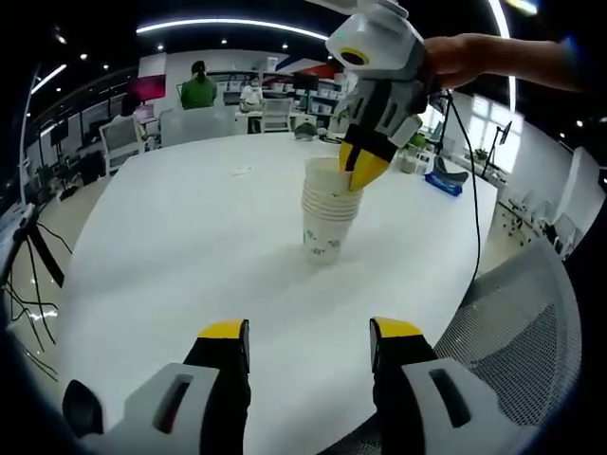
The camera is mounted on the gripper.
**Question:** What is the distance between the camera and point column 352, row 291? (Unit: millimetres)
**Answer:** Point column 352, row 291 sits about 248 millimetres away.

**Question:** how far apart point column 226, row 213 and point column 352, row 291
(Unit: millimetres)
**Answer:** Roughly 265 millimetres in a straight line.

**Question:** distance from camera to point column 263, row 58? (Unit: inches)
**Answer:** 144.1 inches or so.

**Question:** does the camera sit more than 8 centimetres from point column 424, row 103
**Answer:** Yep

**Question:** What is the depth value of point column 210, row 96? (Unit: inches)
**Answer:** Somewhere near 67.7 inches.

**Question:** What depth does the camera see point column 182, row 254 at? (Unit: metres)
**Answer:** Its depth is about 0.260 metres.

